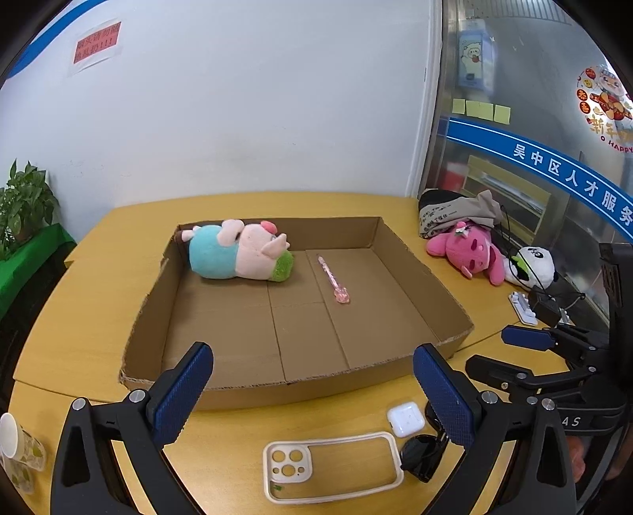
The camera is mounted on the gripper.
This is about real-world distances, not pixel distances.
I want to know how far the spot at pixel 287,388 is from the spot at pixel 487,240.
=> I get 0.613 m.
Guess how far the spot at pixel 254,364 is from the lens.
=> Maybe 0.299 m.
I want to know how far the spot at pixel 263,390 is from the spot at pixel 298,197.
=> Straight line: 0.765 m.
